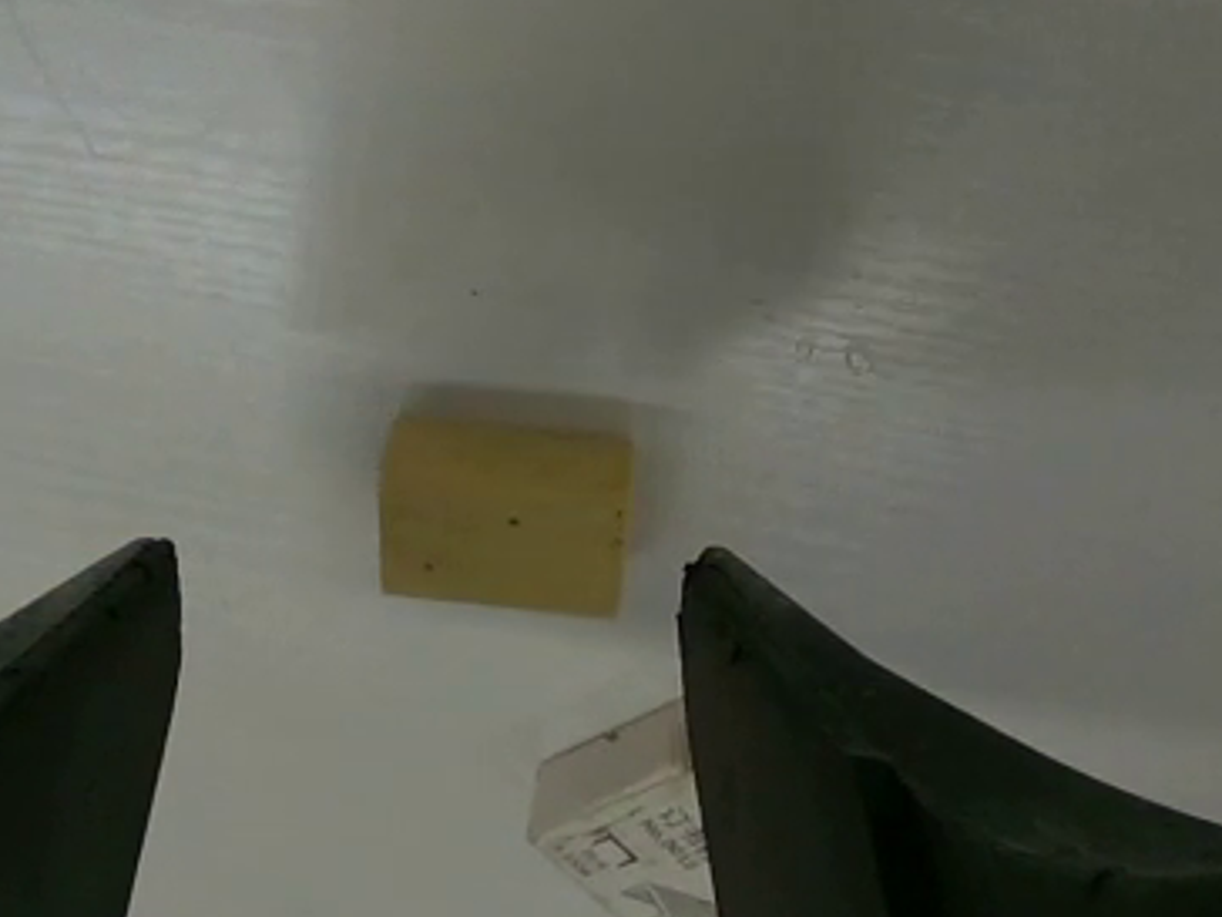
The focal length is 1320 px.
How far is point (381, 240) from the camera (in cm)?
16.1
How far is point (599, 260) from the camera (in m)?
0.158
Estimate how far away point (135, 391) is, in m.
0.178
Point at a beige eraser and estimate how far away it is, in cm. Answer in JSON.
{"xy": [515, 508], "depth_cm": 16.7}
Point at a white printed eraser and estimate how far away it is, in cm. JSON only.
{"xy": [632, 848], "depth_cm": 19.5}
